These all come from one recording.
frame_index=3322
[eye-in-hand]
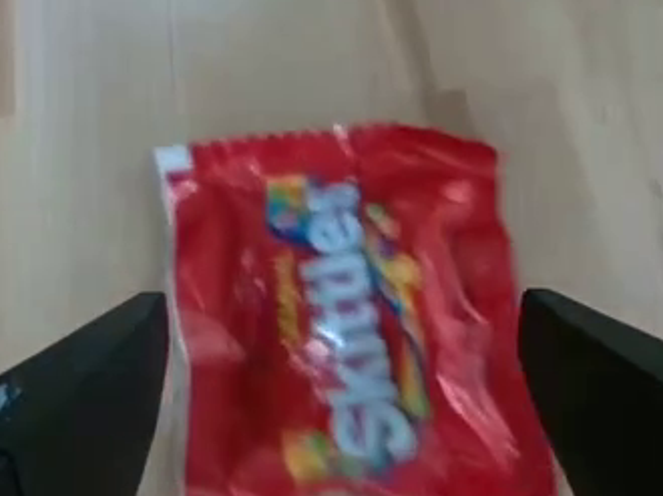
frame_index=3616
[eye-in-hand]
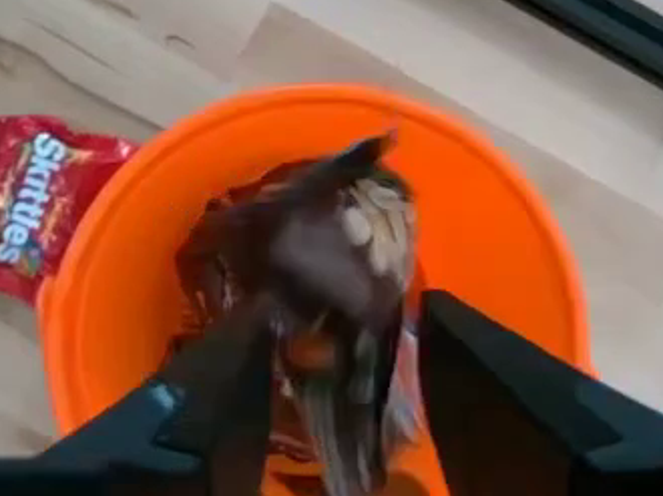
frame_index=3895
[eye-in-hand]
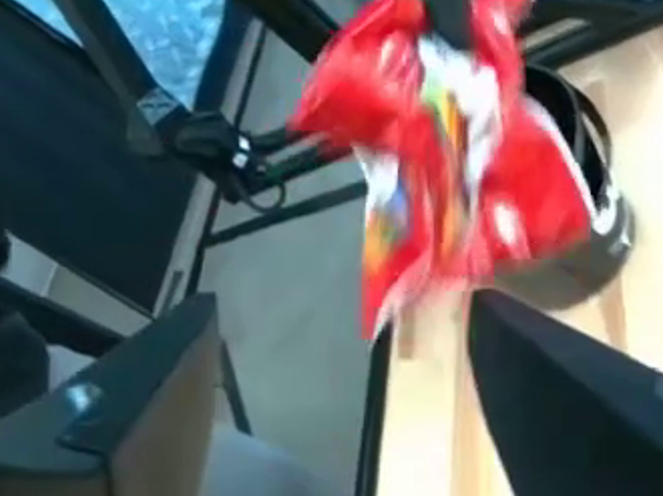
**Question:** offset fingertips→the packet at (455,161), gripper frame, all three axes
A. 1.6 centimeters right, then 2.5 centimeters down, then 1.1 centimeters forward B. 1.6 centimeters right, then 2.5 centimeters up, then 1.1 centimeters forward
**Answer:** B

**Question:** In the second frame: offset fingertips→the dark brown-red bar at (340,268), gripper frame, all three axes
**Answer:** 0.3 centimeters left, then 0.7 centimeters up, then 0.8 centimeters forward

